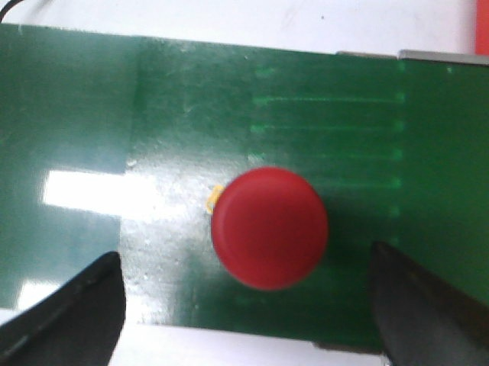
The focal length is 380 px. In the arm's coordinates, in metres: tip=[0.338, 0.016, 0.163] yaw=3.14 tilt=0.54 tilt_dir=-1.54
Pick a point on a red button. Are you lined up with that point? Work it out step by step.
Red button: at (269, 227)
Going straight down, the gripper lands at: (252, 272)
Gap right in the picture: about 0.007 m
Gap up in the picture: about 0.016 m
Picture right, in the arm's axes = (cos(yaw), sin(yaw)) = (cos(3.14), sin(3.14)) = (-1.000, 0.002)
Picture up, in the arm's axes = (-sin(yaw), cos(yaw)) = (-0.002, -1.000)
Move = gap right * picture right + gap up * picture up = 0.007 * (-1.000, 0.002) + 0.016 * (-0.002, -1.000) = (-0.007, -0.016) m
Goal = tip + move = (0.338, 0.016) + (-0.007, -0.016) = (0.331, 0.000) m
Length of the move = sqrt((-0.007)^2 + (-0.016)^2) = 0.017 m
Lined up (within 0.02 m)? 0.017 < 0.02, so yes
